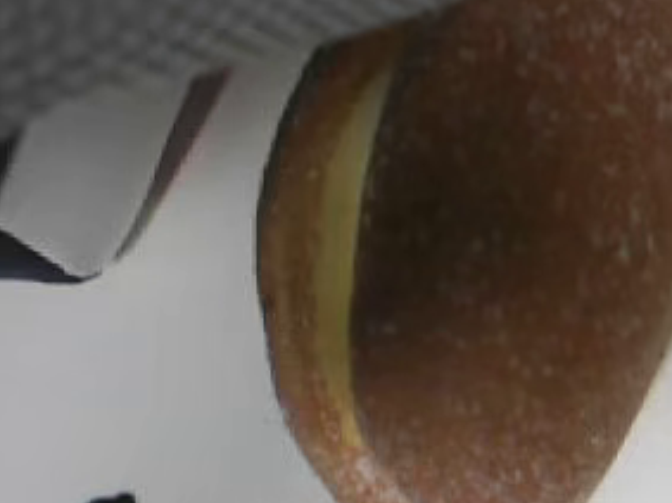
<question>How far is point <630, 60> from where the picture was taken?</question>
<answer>14.9 cm</answer>
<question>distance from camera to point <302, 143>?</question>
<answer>16.7 cm</answer>
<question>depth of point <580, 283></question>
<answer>14.9 cm</answer>
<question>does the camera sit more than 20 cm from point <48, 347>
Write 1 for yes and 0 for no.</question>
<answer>1</answer>
